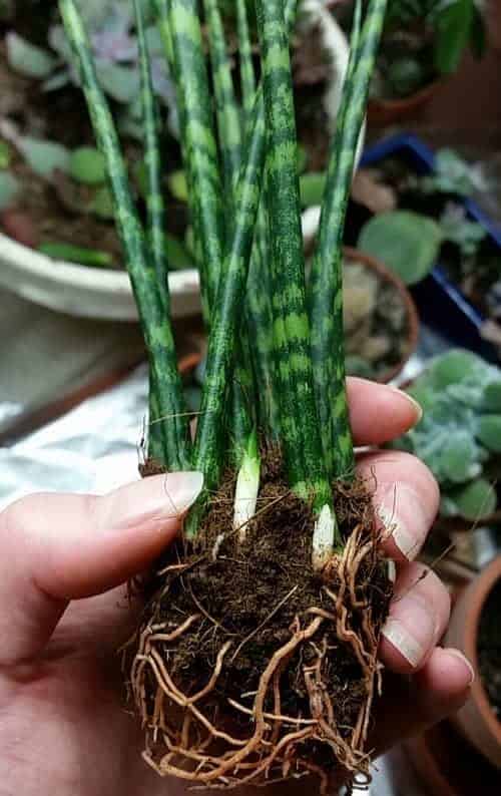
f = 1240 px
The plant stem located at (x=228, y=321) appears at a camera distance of 26 cm.
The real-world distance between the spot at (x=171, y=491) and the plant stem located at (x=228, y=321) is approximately 4 cm.
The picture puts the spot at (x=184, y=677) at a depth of 26 cm.
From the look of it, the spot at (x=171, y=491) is 25 cm from the camera.
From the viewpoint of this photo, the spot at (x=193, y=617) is 26 cm away.
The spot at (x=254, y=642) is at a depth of 25 cm.
